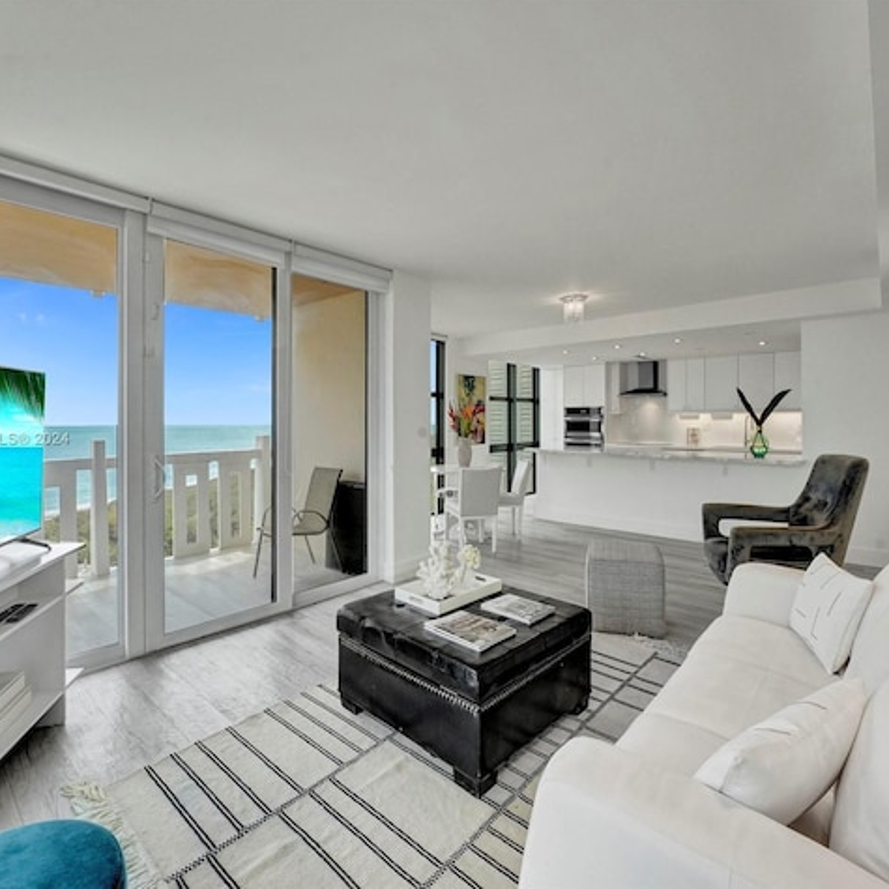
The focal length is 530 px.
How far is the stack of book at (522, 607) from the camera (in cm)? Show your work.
Opposite edges: (487, 600), (547, 617)
Actual size ≈ 27.2 cm
Size in pixels = sqrt((547 - 487)^2 + (617 - 600)^2) = 62 px
Depth = focal length * actual size / size in pixels = 530 * 27.2 / 62 = 232.5 cm
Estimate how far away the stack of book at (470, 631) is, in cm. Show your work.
Opposite edges: (423, 623), (516, 632)
Actual size ≈ 36.4 cm
Size in pixels = sqrt((516 - 423)^2 + (632 - 623)^2) = 93 px
Depth = focal length * actual size / size in pixels = 530 * 36.4 / 93 = 207.4 cm
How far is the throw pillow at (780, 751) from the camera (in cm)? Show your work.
Opposite edges: (729, 799), (864, 686)
Actual size ≈ 34.4 cm
Size in pixels = sqrt((864 - 729)^2 + (799 - 686)^2) = 176 px
Depth = focal length * actual size / size in pixels = 530 * 34.4 / 176 = 103.6 cm
